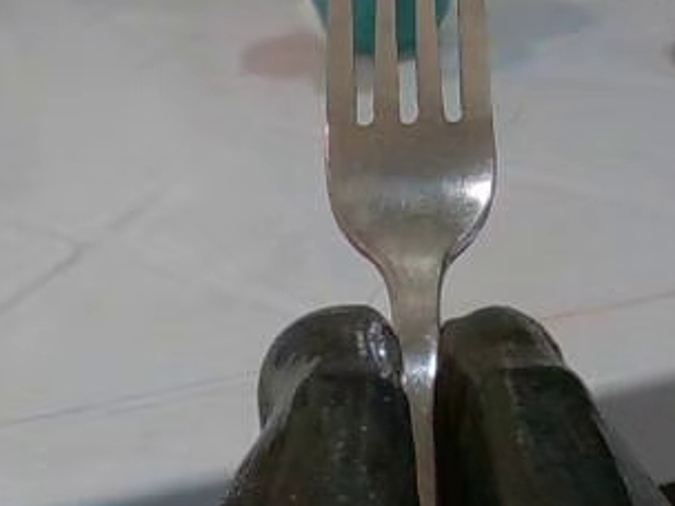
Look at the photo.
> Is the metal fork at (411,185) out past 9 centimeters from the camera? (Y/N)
Y
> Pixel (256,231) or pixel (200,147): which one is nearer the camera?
pixel (256,231)
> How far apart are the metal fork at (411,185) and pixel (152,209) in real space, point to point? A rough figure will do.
23 centimeters
